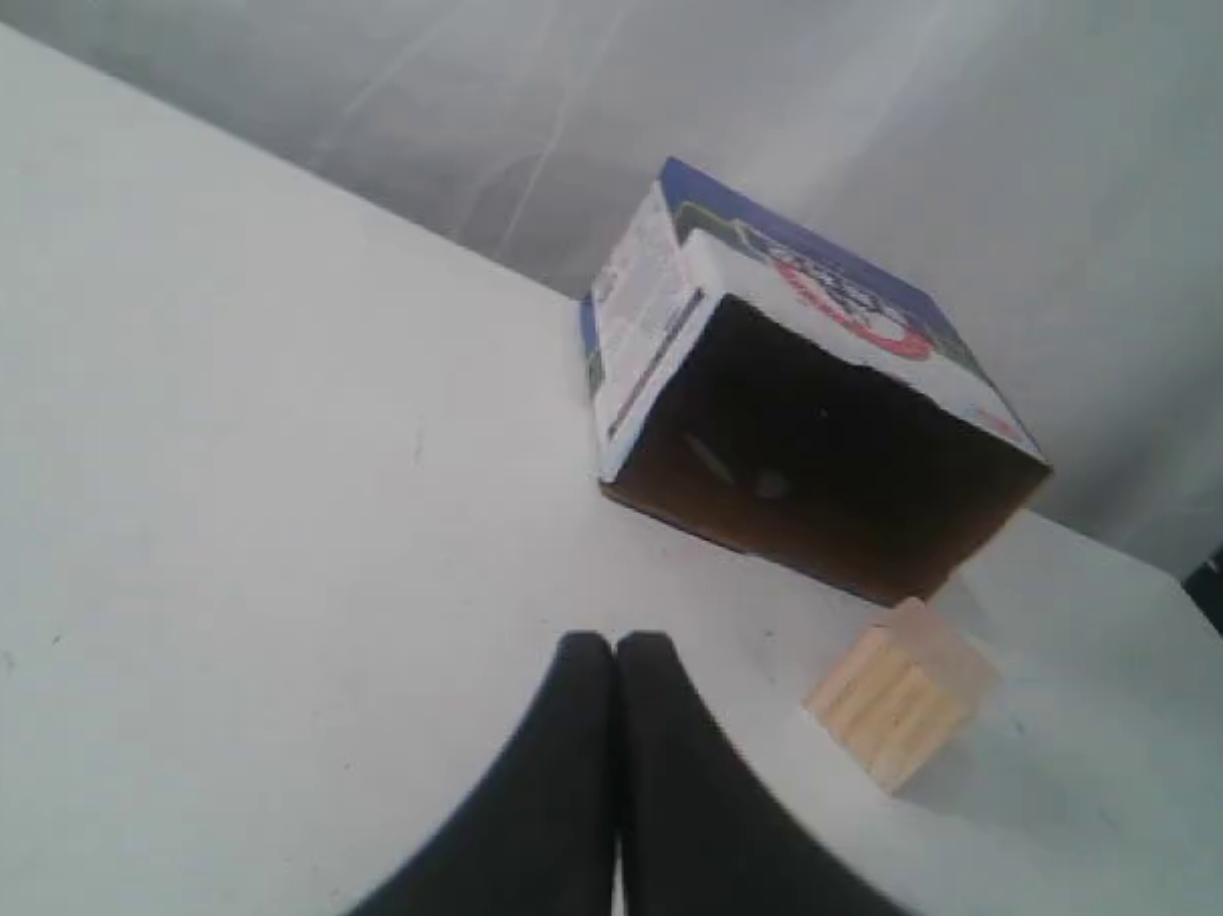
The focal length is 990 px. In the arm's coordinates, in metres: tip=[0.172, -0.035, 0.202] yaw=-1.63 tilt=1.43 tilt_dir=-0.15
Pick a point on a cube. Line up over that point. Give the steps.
Cube: at (901, 701)
Going straight down, the gripper lands: below the picture
Gap right in the picture ≈ 0.254 m
Gap up in the picture ≈ 0.257 m
Picture right, in the arm's axes = (cos(yaw), sin(yaw)) = (cos(-1.63), sin(-1.63)) = (-0.059, -0.998)
Picture up, in the arm's axes = (-sin(yaw), cos(yaw)) = (0.998, -0.059)
Move = gap right * picture right + gap up * picture up = 0.254 * (-0.059, -0.998) + 0.257 * (0.998, -0.059) = (0.241, -0.269) m
Goal = tip + move = (0.172, -0.035) + (0.241, -0.269) = (0.413, -0.304) m
Length of the move = sqrt(0.241^2 + (-0.269)^2) = 0.361 m
Lined up already (within 0.02 m)? 0.361 >= 0.02, so no
